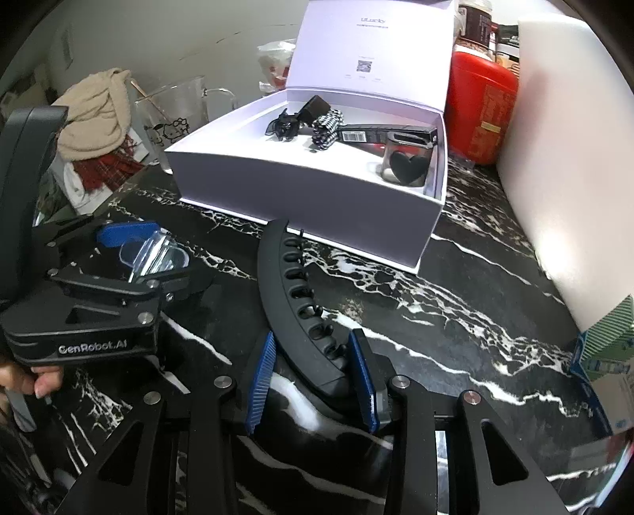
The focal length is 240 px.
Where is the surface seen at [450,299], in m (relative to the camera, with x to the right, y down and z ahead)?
(0.091, 0.019, 0.143)

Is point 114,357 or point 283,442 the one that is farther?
point 283,442

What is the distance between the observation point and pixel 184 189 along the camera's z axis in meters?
0.202

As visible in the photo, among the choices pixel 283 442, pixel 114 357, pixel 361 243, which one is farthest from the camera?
pixel 361 243

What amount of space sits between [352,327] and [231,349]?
0.070 m

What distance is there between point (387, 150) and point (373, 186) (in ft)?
0.339

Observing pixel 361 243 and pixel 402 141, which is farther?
pixel 402 141

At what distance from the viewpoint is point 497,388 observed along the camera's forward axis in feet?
0.339

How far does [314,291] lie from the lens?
15.0 centimetres

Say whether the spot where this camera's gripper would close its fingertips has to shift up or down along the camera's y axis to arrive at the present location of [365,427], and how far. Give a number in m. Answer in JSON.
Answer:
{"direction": "down", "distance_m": 0.041}

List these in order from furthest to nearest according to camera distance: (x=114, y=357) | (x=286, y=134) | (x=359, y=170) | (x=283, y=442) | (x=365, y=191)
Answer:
(x=286, y=134) → (x=359, y=170) → (x=365, y=191) → (x=283, y=442) → (x=114, y=357)

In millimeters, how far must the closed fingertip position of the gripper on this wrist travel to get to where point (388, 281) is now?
61

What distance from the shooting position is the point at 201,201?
0.670 ft

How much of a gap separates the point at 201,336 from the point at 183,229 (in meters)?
0.104

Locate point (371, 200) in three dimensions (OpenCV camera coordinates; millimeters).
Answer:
(33, -39, 130)

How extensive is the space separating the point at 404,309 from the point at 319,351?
0.062m

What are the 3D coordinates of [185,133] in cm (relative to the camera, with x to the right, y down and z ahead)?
(-14.0, -15.1, 21.1)

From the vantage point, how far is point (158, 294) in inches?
4.13

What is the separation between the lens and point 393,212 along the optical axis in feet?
0.423

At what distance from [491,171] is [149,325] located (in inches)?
15.55

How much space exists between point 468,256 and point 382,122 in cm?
21.8

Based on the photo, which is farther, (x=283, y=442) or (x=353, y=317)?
(x=353, y=317)

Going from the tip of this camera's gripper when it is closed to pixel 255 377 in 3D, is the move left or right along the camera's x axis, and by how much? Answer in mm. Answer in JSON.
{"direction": "left", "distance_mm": 22}

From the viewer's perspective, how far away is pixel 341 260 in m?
0.164

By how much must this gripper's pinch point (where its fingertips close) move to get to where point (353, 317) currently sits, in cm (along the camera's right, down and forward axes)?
(2.3, -0.9, 1.0)

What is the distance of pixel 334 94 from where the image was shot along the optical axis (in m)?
0.269

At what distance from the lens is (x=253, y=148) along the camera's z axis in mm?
270
